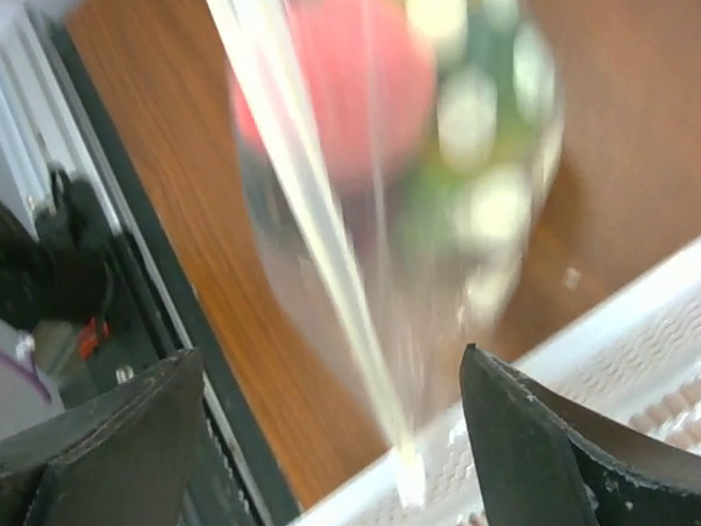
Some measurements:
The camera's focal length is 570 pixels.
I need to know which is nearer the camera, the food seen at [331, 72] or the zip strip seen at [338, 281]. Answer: zip strip
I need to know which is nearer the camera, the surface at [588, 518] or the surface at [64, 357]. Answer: surface at [588, 518]
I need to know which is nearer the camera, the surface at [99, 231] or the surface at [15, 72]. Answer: surface at [99, 231]
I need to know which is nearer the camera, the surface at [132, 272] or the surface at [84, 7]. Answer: surface at [132, 272]
